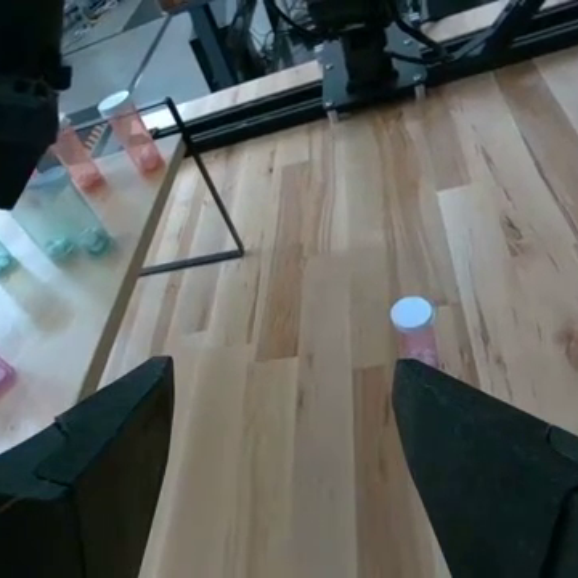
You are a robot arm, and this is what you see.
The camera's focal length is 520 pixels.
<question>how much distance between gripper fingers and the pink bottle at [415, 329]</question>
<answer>25.0 centimeters</answer>
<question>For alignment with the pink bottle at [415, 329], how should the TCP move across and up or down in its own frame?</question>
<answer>9.9 centimeters right, 8.3 centimeters down</answer>
